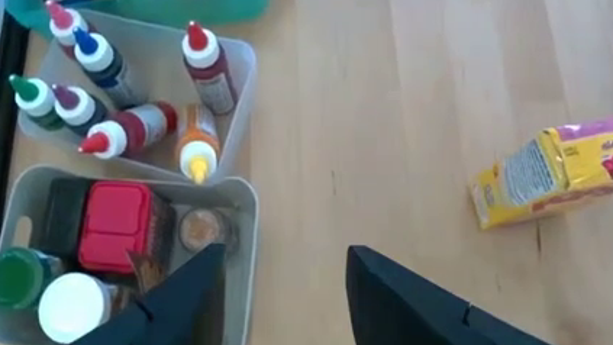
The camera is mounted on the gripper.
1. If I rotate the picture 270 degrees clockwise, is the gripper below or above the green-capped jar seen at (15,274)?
above
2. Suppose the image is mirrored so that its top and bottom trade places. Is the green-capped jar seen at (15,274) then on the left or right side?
left
